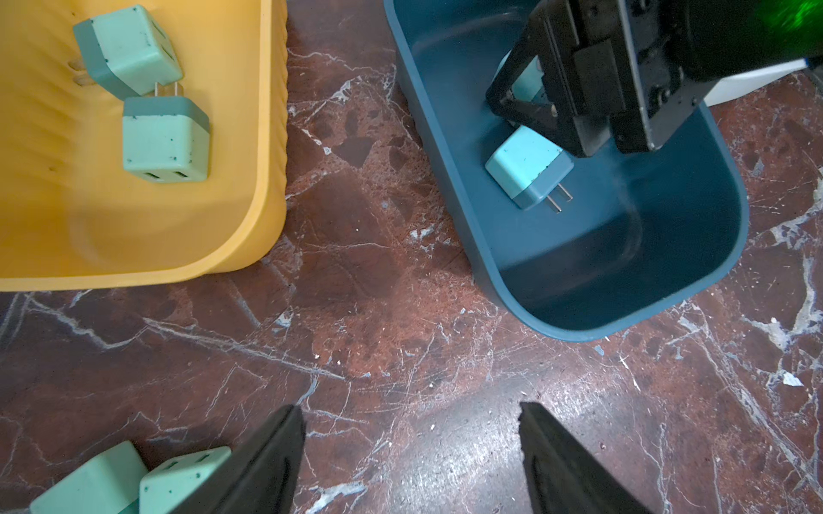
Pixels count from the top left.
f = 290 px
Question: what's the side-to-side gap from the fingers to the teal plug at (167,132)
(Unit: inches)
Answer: That's 6.0 in to the left.

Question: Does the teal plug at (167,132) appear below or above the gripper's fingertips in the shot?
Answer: In the shot, the teal plug at (167,132) is above the gripper's fingertips.

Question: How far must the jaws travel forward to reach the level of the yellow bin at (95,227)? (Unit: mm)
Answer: 118 mm more.

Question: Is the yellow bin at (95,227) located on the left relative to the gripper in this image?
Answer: yes

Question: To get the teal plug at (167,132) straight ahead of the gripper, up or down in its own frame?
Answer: Move up.

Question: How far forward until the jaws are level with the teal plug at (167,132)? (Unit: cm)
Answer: Roughly 13.2 cm.

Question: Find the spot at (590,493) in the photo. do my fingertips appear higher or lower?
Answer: The fingertips are higher in the photo.

